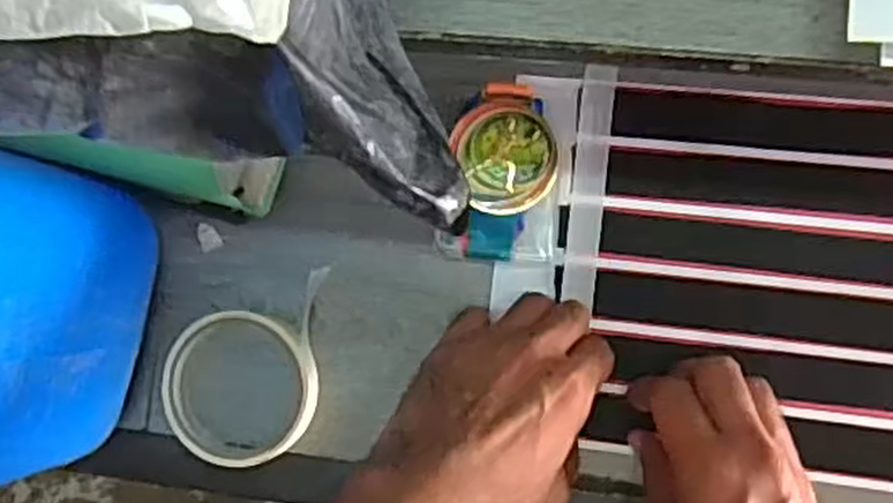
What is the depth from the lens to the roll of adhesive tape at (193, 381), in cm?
54.6
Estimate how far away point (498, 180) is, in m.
0.52
